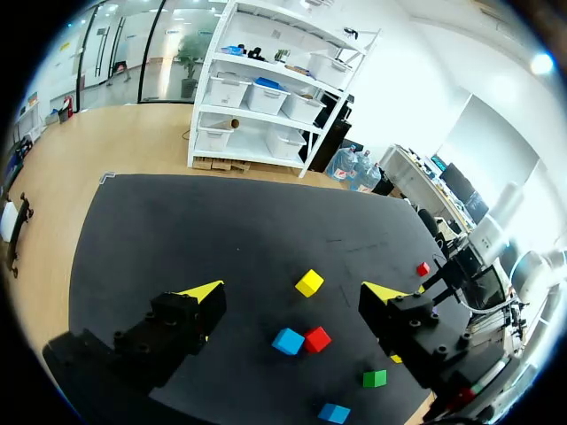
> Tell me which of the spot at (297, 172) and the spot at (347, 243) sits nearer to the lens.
the spot at (347, 243)
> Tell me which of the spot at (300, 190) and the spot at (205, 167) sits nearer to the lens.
the spot at (300, 190)
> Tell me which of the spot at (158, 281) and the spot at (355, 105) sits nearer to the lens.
the spot at (158, 281)
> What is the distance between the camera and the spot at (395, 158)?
2.68 m
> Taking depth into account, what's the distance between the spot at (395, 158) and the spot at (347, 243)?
2.96 m
